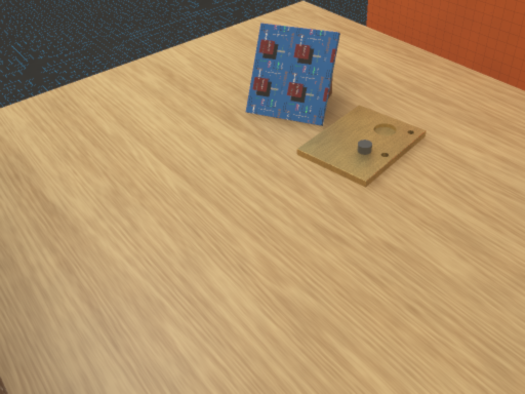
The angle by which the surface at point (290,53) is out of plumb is 34°.
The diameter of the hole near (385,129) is 3 cm.
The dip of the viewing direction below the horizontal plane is 40°.
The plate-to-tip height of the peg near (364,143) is 1 cm.
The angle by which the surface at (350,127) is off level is 0°.
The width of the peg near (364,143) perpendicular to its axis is 2 cm.
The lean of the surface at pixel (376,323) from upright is 90°.
